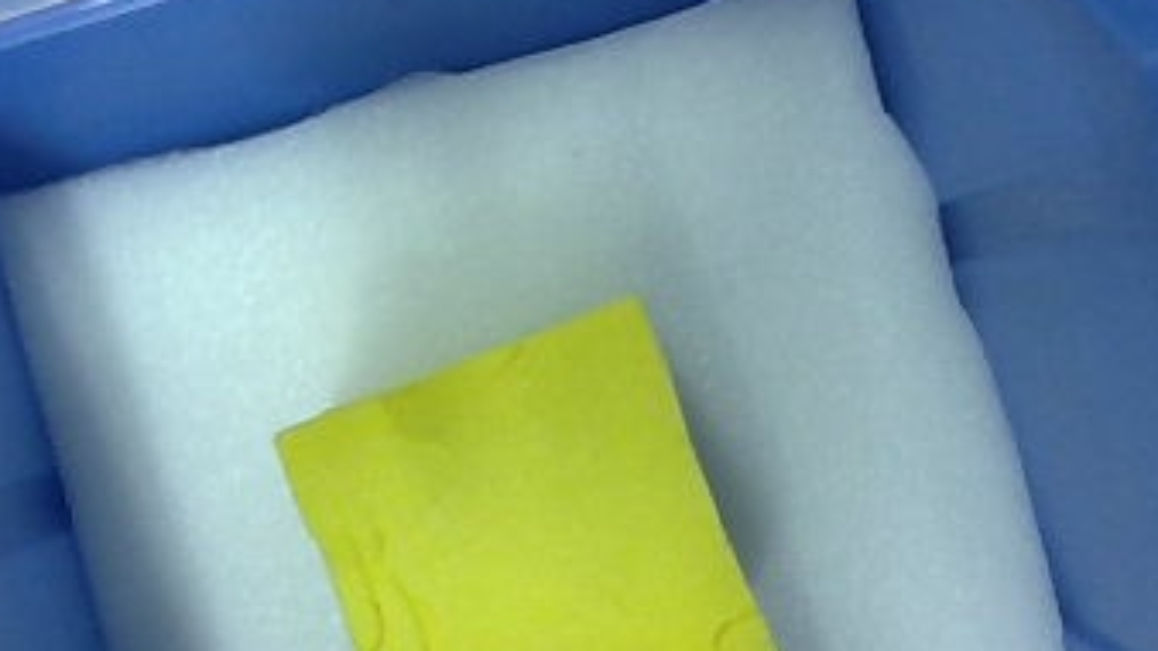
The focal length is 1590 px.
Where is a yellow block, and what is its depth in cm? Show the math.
Location: (508, 512)
Endpoints: (346, 626), (708, 488)
Span in pixels = sqrt((708 - 346)^2 + (626 - 488)^2) = 387 px
Actual span: about 5.7 cm
Depth = focal length * actual span / span in pixels = 1590 * 5.7 / 387 = 23.4 cm
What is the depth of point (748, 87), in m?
0.298
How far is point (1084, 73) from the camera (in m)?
0.214
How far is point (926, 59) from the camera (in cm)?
27.7
